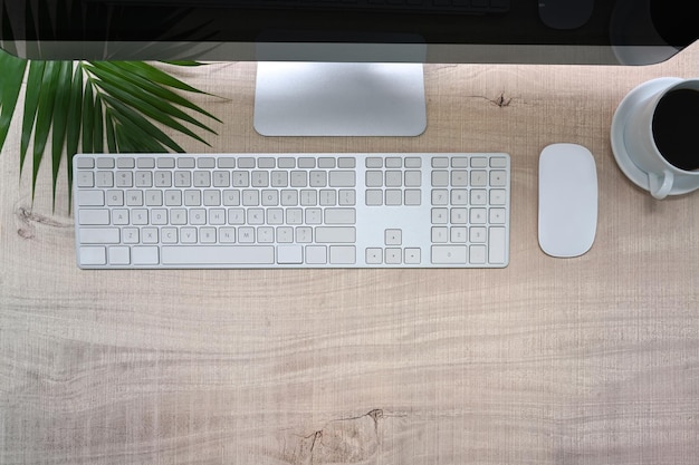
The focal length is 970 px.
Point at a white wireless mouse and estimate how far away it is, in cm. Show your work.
Position in the image: (567, 200)
Opposite edges: (567, 144), (567, 257)
Span in the image = 257 − 144 = 113 px
Real span ≈ 11.3 cm
Distance = focal length × real span / span in the image = 970 × 11.3 / 113 = 97.0 cm
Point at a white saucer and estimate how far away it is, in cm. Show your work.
Position in the image: (620, 132)
Opposite edges: (635, 184), (637, 87)
Span in the image = √((637 − 635)² + (184 − 87)²) = 97 px
Real span ≈ 9.7 cm
Distance = focal length × real span / span in the image = 970 × 9.7 / 97 = 97.0 cm
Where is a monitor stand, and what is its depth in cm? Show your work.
Position in the image: (340, 99)
Opposite edges: (255, 99), (424, 99)
Span in the image = 424 − 255 = 169 px
Real span ≈ 17.0 cm
Distance = focal length × real span / span in the image = 970 × 17.0 / 169 = 97.6 cm
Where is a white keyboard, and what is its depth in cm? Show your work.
Position in the image: (294, 210)
Opposite edges: (76, 213), (508, 210)
Span in the image = √((508 − 76)² + (213 − 210)²) = 432 px
Real span ≈ 43.1 cm
Distance = focal length × real span / span in the image = 970 × 43.1 / 432 = 96.8 cm
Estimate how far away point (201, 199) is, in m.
0.96
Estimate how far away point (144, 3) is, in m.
0.86
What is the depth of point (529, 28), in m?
0.89
